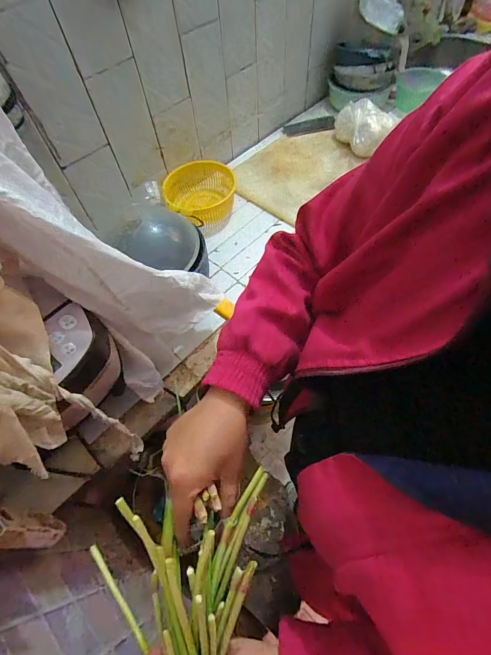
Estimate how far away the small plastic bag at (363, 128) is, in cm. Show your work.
Endpoints: (392, 112), (355, 156)
Real size ≈ 17.6 cm
Apparent size = sqrt((392 - 355)^2 + (156 - 112)^2) = 57 px
Focal length ≈ 330 px
Depth = focal length * real size / apparent size = 330 * 17.6 / 57 = 101.9 cm
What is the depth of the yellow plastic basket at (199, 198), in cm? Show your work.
Endpoints: (208, 160), (208, 235)
Real size ≈ 21.5 cm
Apparent size = 235 - 160 = 75 px
Depth = focal length * real size / apparent size = 330 * 21.5 / 75 = 94.6 cm
